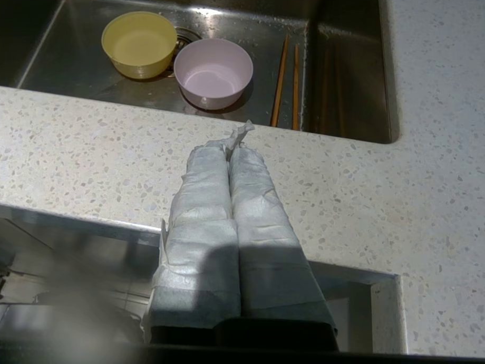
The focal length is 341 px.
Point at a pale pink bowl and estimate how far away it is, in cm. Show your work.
Pixel: (212, 71)
Opposite edges: (175, 73), (252, 73)
Apparent size = 252 - 175 = 77 px
Physical size ≈ 12.1 cm
Depth = focal length * physical size / apparent size = 341 * 12.1 / 77 = 53.6 cm
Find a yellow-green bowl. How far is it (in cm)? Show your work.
Pixel: (139, 42)
Opposite edges: (122, 14), (162, 73)
Apparent size = sqrt((162 - 122)^2 + (73 - 14)^2) = 71 px
Physical size ≈ 12.2 cm
Depth = focal length * physical size / apparent size = 341 * 12.2 / 71 = 58.6 cm
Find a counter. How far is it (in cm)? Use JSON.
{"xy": [64, 148], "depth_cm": 26.2}
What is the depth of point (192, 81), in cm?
54.6
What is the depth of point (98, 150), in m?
0.260
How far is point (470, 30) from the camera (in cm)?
30.6
